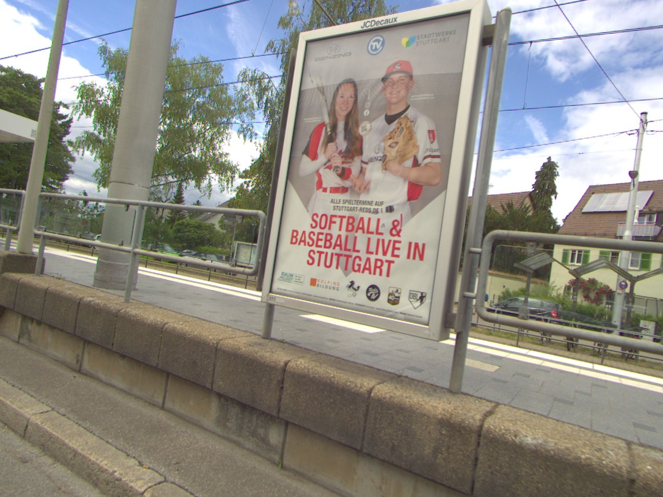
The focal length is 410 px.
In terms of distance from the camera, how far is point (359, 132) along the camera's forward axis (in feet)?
8.54

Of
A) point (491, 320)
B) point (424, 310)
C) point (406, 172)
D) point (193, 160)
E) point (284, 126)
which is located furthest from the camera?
point (193, 160)

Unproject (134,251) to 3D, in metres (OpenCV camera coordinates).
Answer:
(-1.78, 0.03, 3.83)

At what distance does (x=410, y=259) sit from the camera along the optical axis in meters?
2.36

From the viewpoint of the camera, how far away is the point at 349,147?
2611 millimetres

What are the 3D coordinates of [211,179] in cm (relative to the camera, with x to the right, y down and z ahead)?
(-801, -448, 2832)

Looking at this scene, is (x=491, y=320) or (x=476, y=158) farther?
(x=476, y=158)

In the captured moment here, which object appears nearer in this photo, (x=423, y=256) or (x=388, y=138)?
(x=423, y=256)

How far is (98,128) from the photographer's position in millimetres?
24871

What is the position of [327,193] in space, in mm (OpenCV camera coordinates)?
(-25, -349, 2701)

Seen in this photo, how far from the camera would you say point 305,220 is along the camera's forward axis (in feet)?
9.14

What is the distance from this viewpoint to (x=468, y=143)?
221 centimetres

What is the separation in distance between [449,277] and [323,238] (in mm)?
871

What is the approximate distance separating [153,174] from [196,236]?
4790cm

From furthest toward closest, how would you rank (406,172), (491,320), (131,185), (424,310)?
1. (131,185)
2. (406,172)
3. (424,310)
4. (491,320)

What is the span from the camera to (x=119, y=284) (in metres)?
4.50

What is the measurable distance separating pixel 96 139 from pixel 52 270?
25235mm

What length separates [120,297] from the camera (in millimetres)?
4248

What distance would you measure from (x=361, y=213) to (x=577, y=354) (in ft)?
37.9

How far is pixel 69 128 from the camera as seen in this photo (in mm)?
55738

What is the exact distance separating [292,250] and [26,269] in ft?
12.2

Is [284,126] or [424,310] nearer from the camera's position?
[424,310]

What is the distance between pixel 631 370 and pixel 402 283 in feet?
34.1
